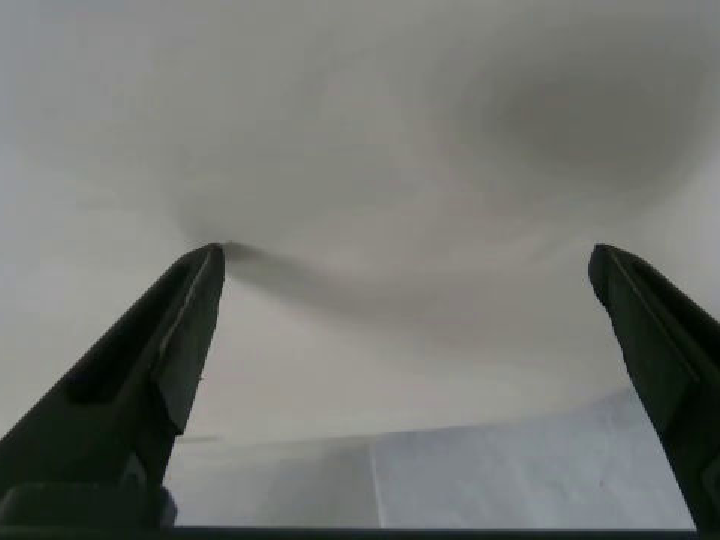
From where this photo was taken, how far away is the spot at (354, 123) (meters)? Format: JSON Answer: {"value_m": 0.112}
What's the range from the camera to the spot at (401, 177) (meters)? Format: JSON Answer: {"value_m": 0.131}
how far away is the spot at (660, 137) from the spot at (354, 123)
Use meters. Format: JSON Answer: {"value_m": 0.085}
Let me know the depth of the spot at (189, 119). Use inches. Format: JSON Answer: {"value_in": 4.1}
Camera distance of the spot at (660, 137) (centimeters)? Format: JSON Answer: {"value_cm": 13.0}
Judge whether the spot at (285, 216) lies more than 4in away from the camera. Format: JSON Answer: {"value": true}
